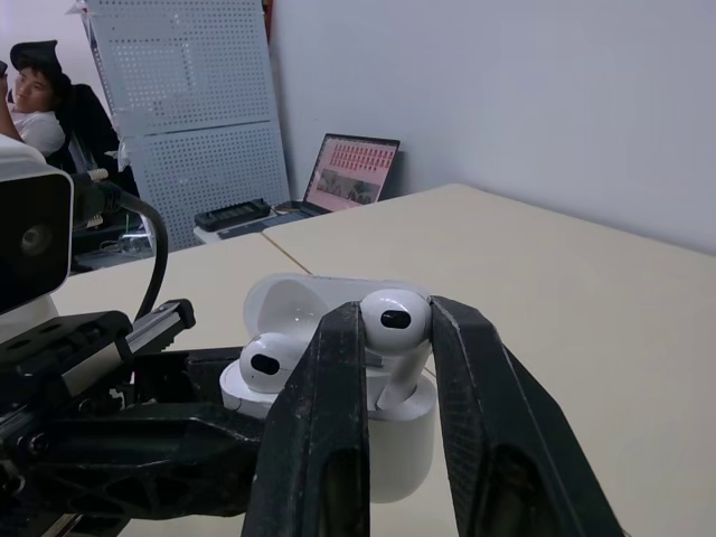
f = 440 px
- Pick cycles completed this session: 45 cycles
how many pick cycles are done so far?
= 45 cycles are done so far.
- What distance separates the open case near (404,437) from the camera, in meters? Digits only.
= 0.101
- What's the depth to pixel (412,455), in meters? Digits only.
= 0.105
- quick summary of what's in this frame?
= A black two-finger gripper is holding a white earbud at its open case above a pale tabletop, with a laptop, a grey panel and a seated person in the background.
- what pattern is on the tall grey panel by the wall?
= rows of small holes
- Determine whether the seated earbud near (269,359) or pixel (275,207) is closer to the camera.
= seated earbud near (269,359)
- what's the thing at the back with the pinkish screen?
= It's an open laptop.
